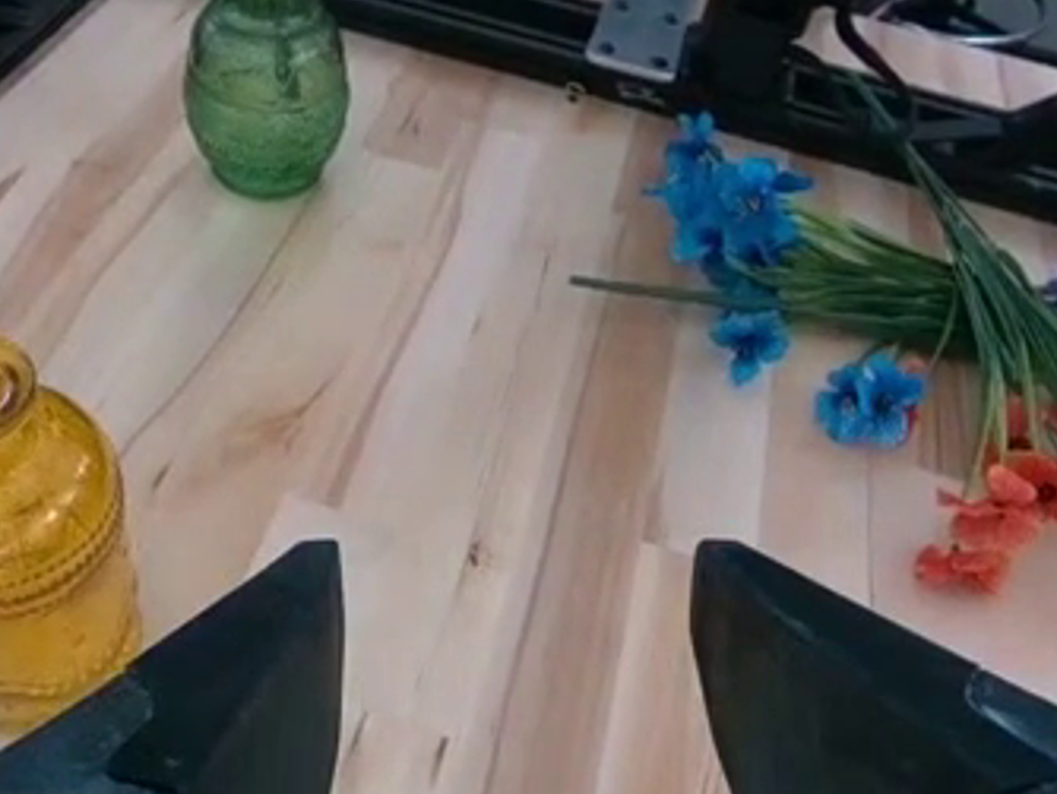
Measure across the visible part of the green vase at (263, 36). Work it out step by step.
Physical size ≈ 6.4 cm
Edge pixels: (194, 36), (340, 36)
Apparent size = 340 - 194 = 146 px
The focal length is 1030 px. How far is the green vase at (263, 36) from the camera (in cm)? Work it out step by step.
Depth = focal length * physical size / apparent size = 1030 * 6.4 / 146 = 45.2 cm
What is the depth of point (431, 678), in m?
0.339
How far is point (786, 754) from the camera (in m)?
0.084
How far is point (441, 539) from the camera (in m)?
0.376
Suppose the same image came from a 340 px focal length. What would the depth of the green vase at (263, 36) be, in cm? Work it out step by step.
Depth = focal length * physical size / apparent size = 340 * 6.4 / 146 = 14.9 cm
